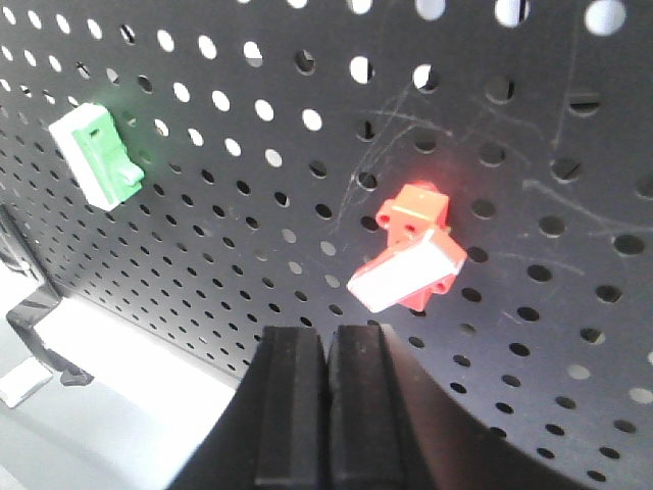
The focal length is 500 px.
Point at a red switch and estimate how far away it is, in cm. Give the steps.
Position in the image: (420, 264)
Edge pixels: (393, 303), (439, 192)
Size in pixels = √((439 − 393)² + (303 − 192)²) = 120 px
Physical size ≈ 3.3 cm
Distance from the camera = focal length × physical size ÷ size in pixels = 500 × 3.3 ÷ 120 = 13.8 cm
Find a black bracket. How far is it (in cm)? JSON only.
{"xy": [16, 254], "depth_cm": 37.9}
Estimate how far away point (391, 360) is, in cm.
9.6
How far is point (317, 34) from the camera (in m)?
0.134
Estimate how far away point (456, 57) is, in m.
0.120
